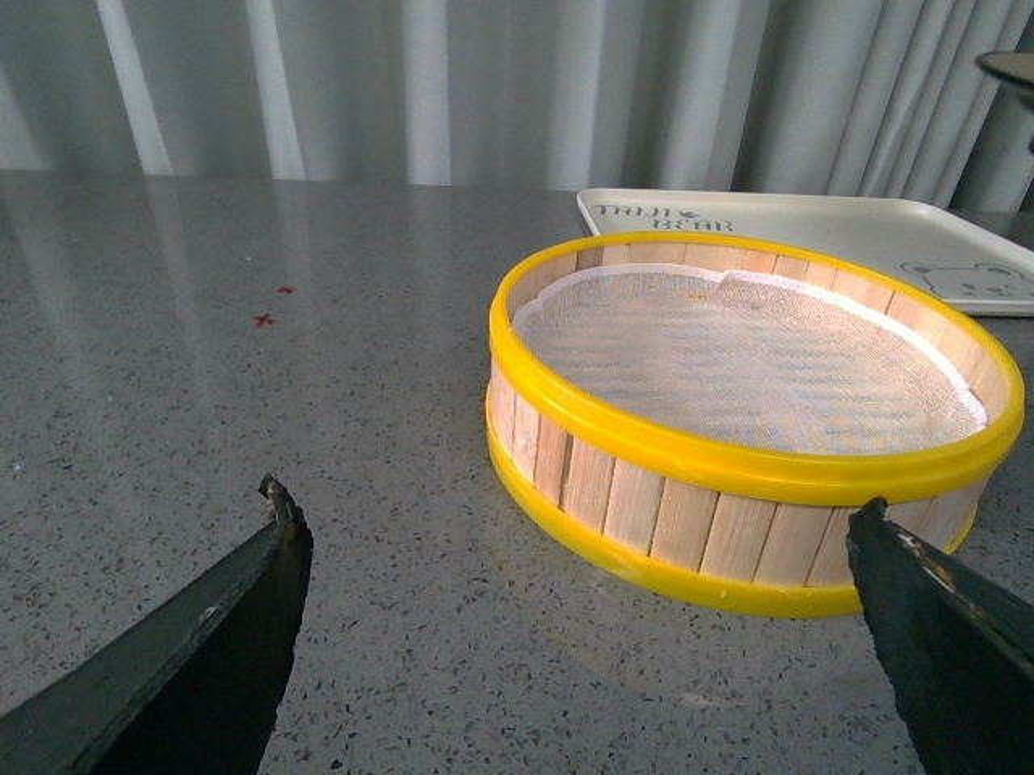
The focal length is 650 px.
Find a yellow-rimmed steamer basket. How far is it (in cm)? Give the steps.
Position in the image: (708, 520)
Edges: (492, 371), (988, 477)
Apparent size = √((988 - 492)² + (477 - 371)²) = 507 px
Physical size ≈ 17.9 cm
Depth = focal length × physical size / apparent size = 650 × 17.9 / 507 = 22.9 cm
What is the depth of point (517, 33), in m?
0.646
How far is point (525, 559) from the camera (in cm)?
24.4
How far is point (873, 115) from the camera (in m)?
0.666
